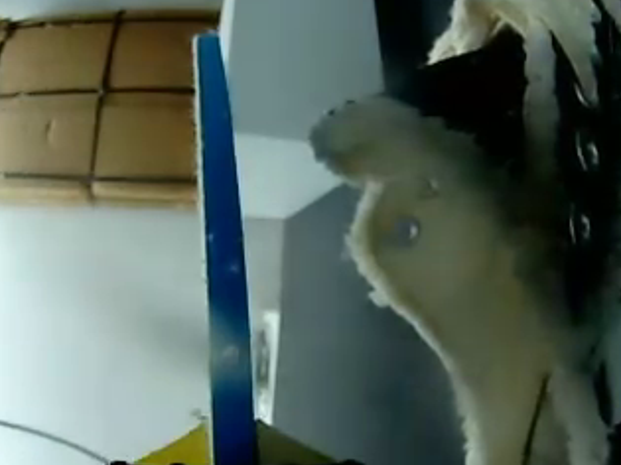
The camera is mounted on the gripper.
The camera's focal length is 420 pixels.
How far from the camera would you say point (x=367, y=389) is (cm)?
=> 34.3
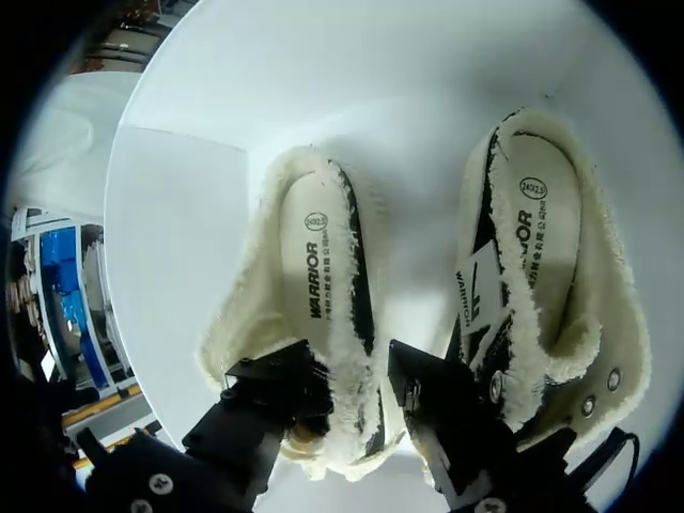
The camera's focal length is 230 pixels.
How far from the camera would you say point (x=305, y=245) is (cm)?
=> 14.8
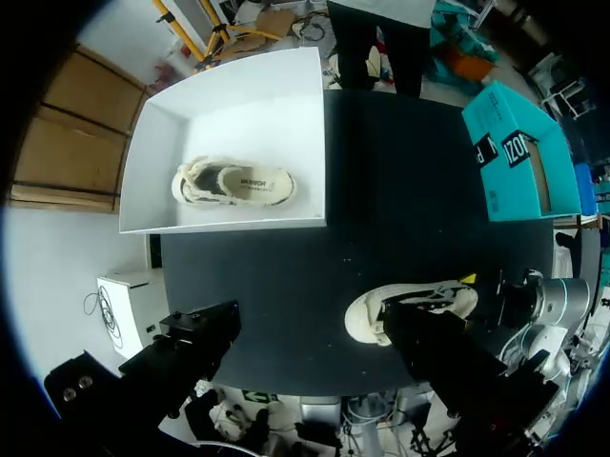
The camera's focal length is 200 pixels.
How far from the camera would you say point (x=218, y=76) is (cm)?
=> 26.5
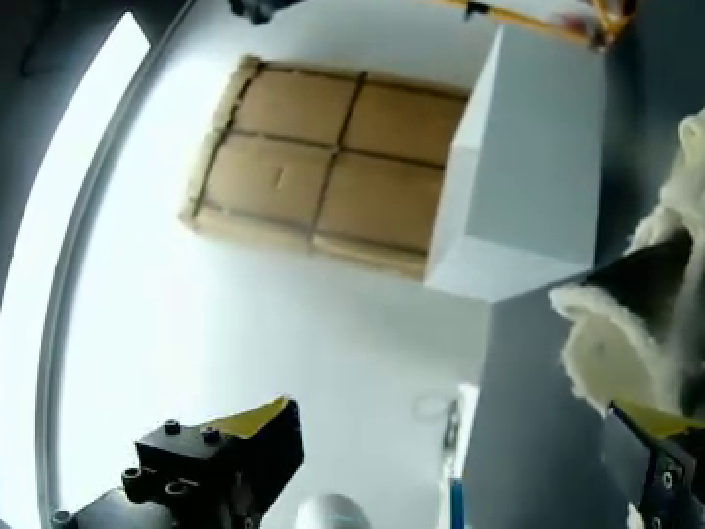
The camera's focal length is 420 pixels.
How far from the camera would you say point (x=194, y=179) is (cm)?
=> 164.2
